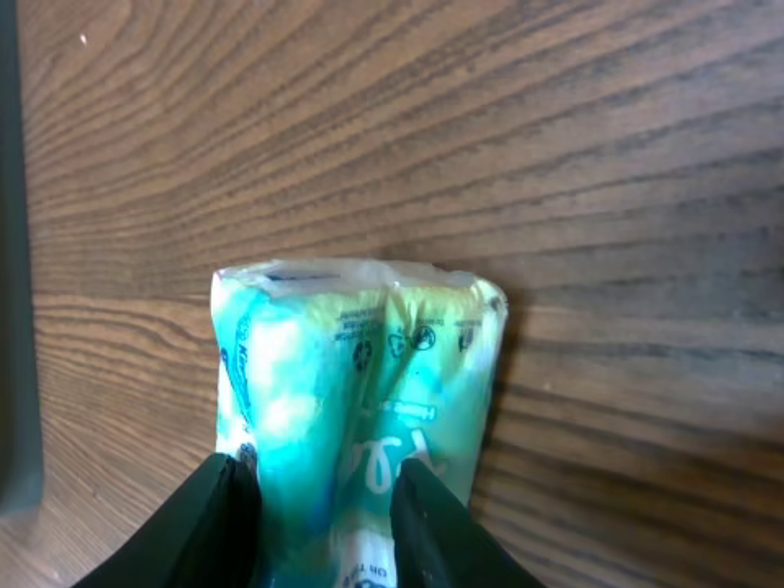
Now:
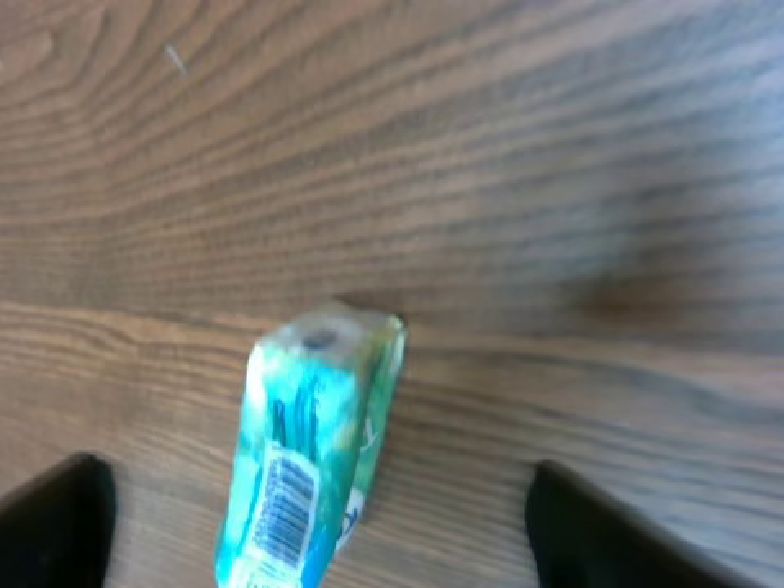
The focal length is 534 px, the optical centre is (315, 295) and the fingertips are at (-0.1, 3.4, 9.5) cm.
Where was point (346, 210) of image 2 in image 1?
[450, 142]
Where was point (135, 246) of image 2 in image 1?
[197, 222]
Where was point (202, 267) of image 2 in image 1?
[267, 240]
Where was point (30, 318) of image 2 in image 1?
[98, 313]
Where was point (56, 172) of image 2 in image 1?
[128, 148]
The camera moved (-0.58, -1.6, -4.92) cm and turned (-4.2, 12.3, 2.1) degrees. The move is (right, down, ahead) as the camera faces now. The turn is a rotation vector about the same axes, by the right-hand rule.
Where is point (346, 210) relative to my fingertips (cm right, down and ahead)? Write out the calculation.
In image 1: (450, 142)
Lens distortion: small
Without the rotation = (450, 142) rotated by (4.2, -12.3, -2.1) degrees = (328, 101)
Parallax in y = 101 - 210 = -109 px
Pixels from centre = 101 - 295 = -194 px
Depth = (focal length * move down - pixels from centre * move ahead) / parallax = (534 * (-1.6) - (-194) * (-4.92)) / (-109) = (-854.4 - 954.48) / (-109) = -1808.88 / (-109) = 16.6 cm
Right of the camera = (x - centre x) * depth / focal length = (346 - 315) * 16.6 / 534 = 1.0 cm
Down from the camera = (y - centre y) * depth / focal length = (210 - 295) * 16.6 / 534 = -2.6 cm
From the fingertips = (right, down, depth) - fingertips = (1.0, -2.6, 16.6) - (-0.1, 3.4, 9.5) = (1.1, -6.0, 7.1) cm
Between the fingers? no
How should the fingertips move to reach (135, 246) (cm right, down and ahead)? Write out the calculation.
In image 1: (197, 222)
Lens distortion: small
Without the rotation = (197, 222) rotated by (4.2, -12.3, -2.1) degrees = (62, 181)
Parallax in x = 62 - 135 = -73 px
Pixels from centre = 62 - 315 = -253 px
Depth = (focal length * move right - pixels from centre * move ahead) / parallax = (534 * (-0.58) - (-253) * (-4.92)) / (-73) = (-309.72 - 1244.76) / (-73) = -1554.48 / (-73) = 21.3 cm
Right of the camera = (x - centre x) * depth / focal length = (135 - 315) * 21.3 / 534 = -7.2 cm
Down from the camera = (y - centre y) * depth / focal length = (246 - 295) * 21.3 / 534 = -2.0 cm
From the fingertips = (right, down, depth) - fingertips = (-7.2, -2.0, 21.3) - (-0.1, 3.4, 9.5) = (-7.1, -5.4, 11.8) cm
Between the fingers? no
